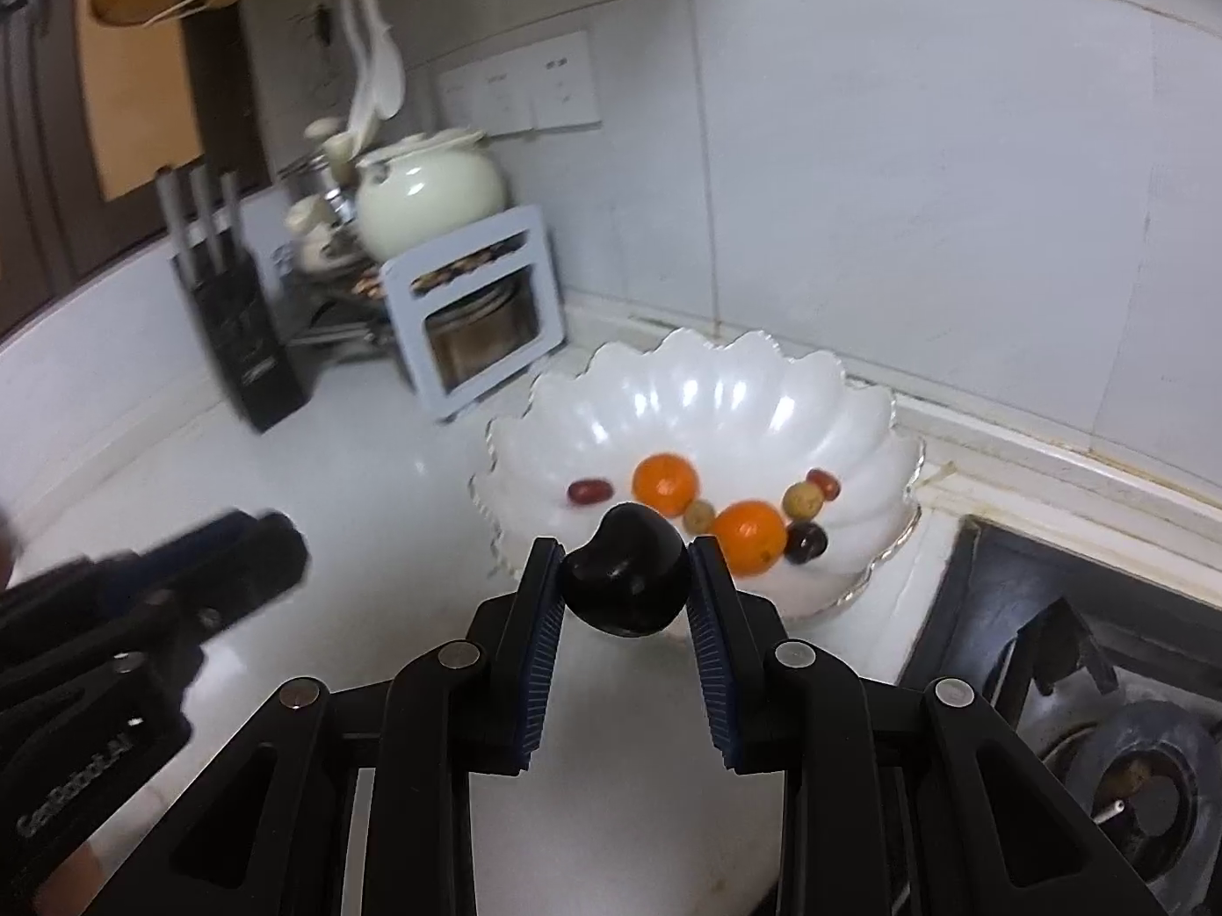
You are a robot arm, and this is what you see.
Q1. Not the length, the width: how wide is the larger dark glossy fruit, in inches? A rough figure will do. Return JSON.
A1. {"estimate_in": 1}

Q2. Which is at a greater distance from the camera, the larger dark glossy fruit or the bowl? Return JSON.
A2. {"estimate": "bowl"}

